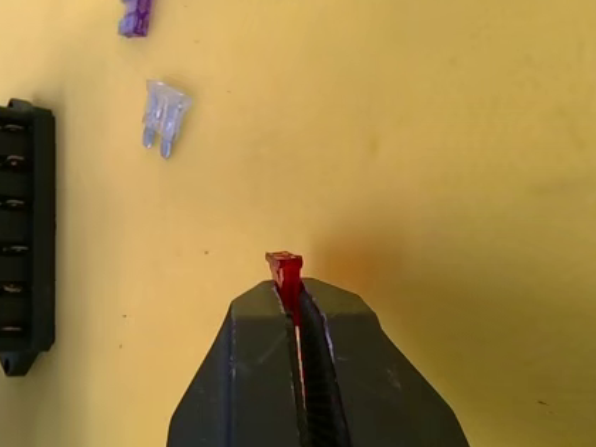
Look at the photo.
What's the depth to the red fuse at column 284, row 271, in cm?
about 9.8 centimeters
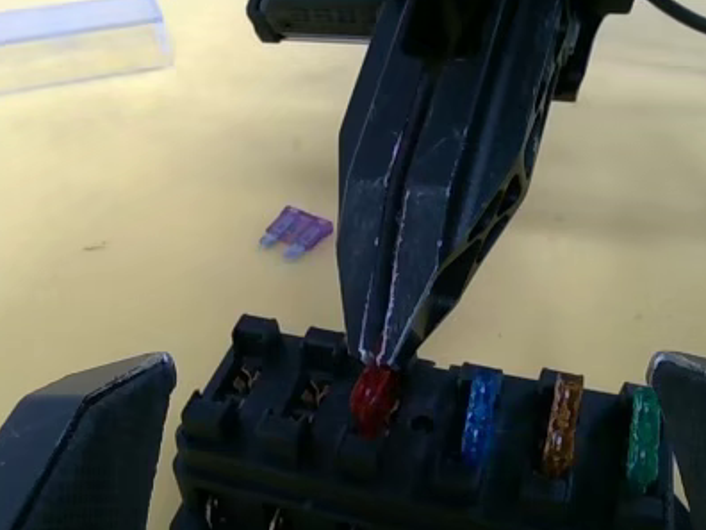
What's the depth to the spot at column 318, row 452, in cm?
about 12.8 centimeters
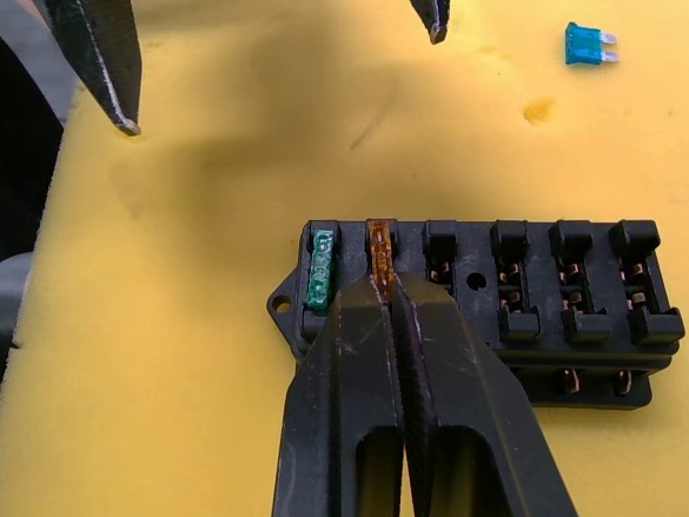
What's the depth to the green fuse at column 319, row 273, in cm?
about 11.4 centimeters
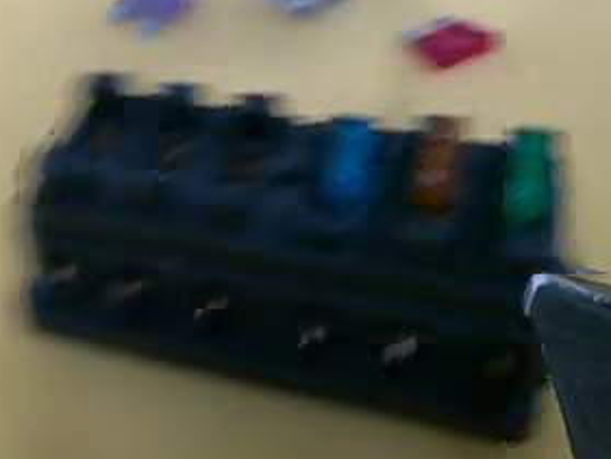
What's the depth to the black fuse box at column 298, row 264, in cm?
about 14.4 centimeters
